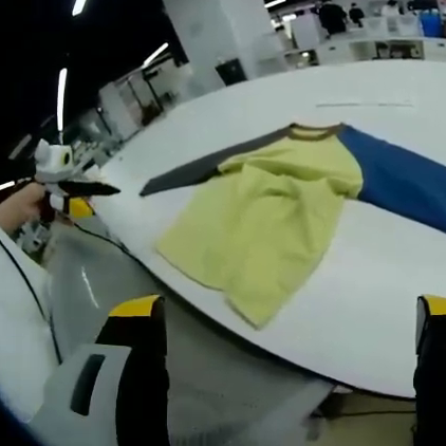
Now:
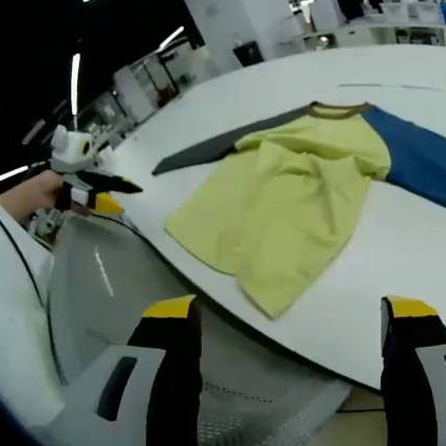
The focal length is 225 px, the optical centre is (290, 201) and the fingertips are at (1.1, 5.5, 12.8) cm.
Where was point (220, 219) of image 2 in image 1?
[206, 238]
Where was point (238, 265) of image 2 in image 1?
[225, 281]
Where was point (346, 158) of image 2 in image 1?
[321, 178]
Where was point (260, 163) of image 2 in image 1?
[242, 185]
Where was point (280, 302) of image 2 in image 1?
[264, 313]
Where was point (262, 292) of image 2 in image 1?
[248, 304]
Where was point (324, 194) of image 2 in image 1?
[301, 214]
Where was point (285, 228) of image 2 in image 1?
[266, 246]
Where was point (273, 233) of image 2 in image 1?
[255, 250]
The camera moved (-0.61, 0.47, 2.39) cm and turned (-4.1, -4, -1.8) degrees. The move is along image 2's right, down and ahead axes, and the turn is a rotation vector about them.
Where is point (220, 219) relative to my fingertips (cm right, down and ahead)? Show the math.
Same point in image 1: (206, 238)
Lens distortion: small
Corrected for the turn = (206, 238) rotated by (4.1, 4, 1.8) degrees = (223, 219)
Disparity in x = 223 - 220 = 3 px, too small to triangulate
Depth by eye: about 31.8 cm
Right of the camera: about -10.3 cm
Down from the camera: about 2.7 cm
From the fingertips = (right, down, depth) - fingertips = (-10.3, 2.7, 31.8) - (1.1, 5.5, 12.8) = (-11.4, -2.8, 19.0) cm
Would closing now pinch that exact spot? no
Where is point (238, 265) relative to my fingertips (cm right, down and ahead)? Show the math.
Same point in image 1: (225, 281)
Lens distortion: small
Corrected for the turn = (225, 281) rotated by (4.1, 4, 1.8) degrees = (241, 260)
Disparity in y = 260 - 265 = -5 px, too small to triangulate
Depth by eye: about 24.9 cm
Right of the camera: about -6.0 cm
Down from the camera: about 7.5 cm
From the fingertips = (right, down, depth) - fingertips = (-6.0, 7.5, 24.9) - (1.1, 5.5, 12.8) = (-7.1, 2.0, 12.1) cm
Would closing now pinch that exact spot? no
